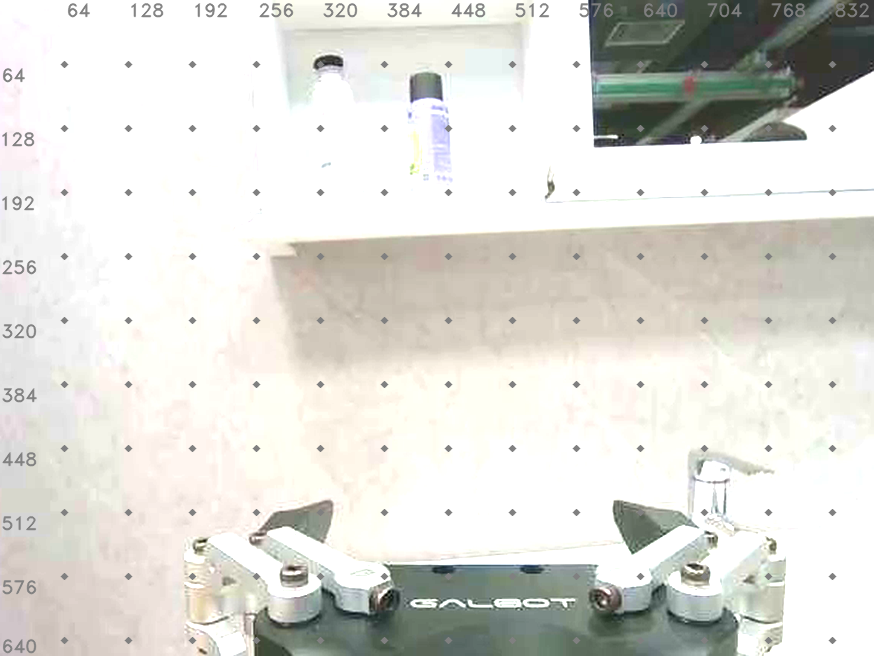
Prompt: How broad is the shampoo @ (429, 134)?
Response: 0.042 m

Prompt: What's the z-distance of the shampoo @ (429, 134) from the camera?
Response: 0.597 m

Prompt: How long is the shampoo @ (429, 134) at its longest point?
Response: 0.120 m

